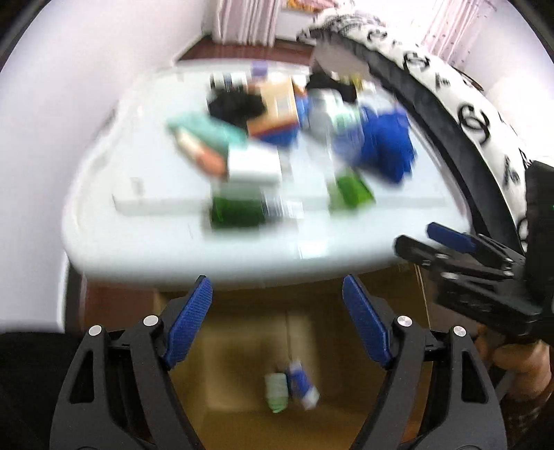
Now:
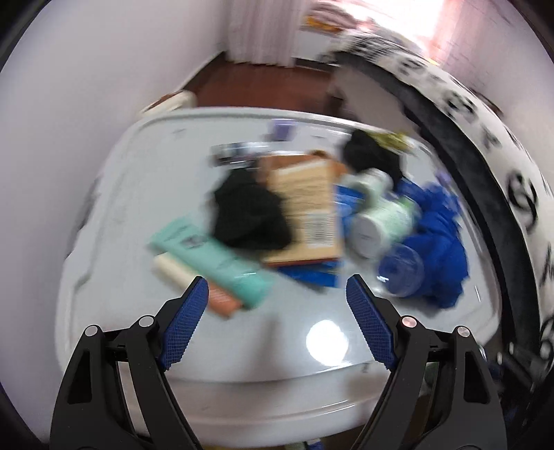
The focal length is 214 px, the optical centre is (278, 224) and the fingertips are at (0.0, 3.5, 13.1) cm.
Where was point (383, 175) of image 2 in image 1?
[335, 93]
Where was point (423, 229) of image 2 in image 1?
[368, 123]
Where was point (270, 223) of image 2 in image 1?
[249, 103]
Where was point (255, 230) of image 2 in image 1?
[240, 108]
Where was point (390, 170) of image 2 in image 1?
[344, 93]
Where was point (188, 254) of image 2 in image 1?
[194, 125]
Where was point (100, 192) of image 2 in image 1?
[122, 108]
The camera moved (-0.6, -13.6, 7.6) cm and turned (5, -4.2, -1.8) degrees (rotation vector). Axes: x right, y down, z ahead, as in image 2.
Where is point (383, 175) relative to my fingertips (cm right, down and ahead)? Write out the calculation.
Match in image 1: (335, 93)
Lens distortion: too large to triangulate
Depth by eye: about 26.1 cm
Right of the camera: about 14.4 cm
Down from the camera: about -6.7 cm
From the fingertips = (right, down, depth) - fingertips = (14.4, -6.7, 26.1) - (0.0, 3.5, 13.1) = (14.4, -10.2, 13.0) cm
If I closed now, would that point be between the fingertips? no
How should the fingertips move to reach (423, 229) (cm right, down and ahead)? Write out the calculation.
Match in image 1: (368, 123)
Lens distortion: too large to triangulate
Depth by eye: about 21.7 cm
Right of the camera: about 17.7 cm
Down from the camera: about 0.6 cm
From the fingertips = (right, down, depth) - fingertips = (17.7, 0.6, 21.7) - (0.0, 3.5, 13.1) = (17.7, -2.9, 8.6) cm
If I closed now, would that point be between the fingertips? no
